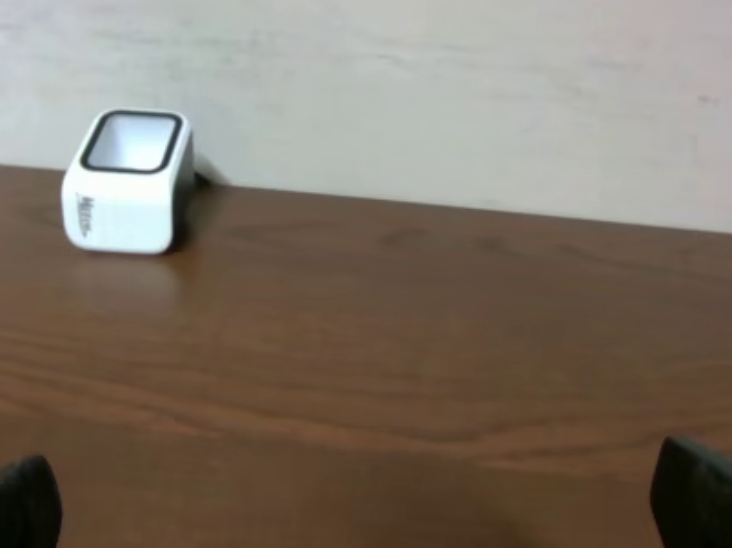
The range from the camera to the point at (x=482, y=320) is 44.1 centimeters.
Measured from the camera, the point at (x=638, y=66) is 54.6 centimeters away.
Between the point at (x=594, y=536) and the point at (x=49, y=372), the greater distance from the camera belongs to the point at (x=49, y=372).
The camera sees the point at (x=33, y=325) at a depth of 38.8 centimeters.
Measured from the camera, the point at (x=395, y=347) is 40.3 centimeters away.
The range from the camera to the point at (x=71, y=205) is 45.5 centimeters.
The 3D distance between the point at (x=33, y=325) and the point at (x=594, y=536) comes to 36.3 centimeters.
